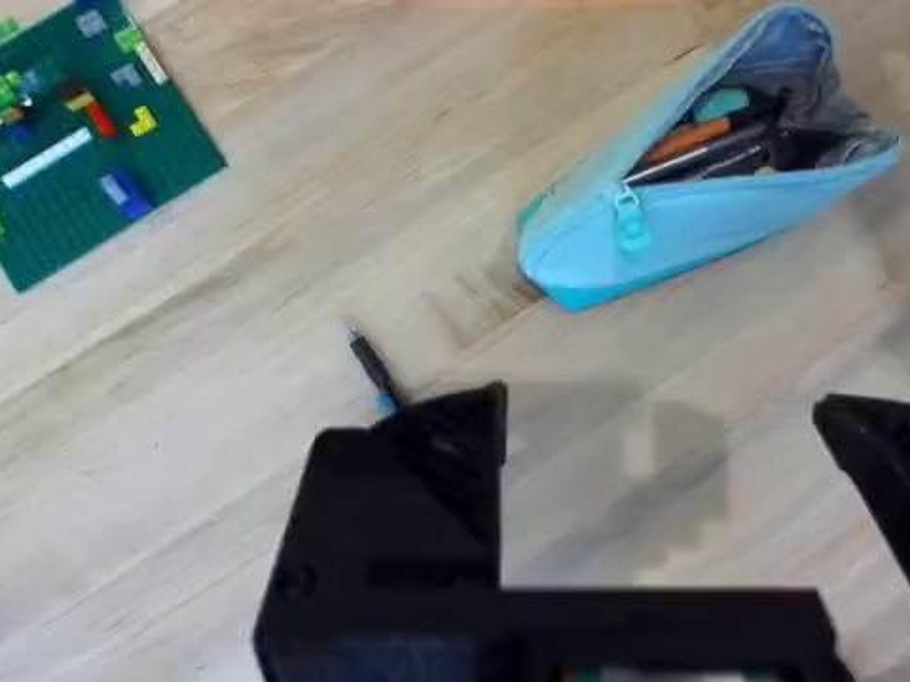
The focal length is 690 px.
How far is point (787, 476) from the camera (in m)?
0.451
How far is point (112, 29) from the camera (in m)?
0.480
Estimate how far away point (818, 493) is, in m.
0.450
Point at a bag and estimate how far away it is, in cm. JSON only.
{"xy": [740, 190], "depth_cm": 37.8}
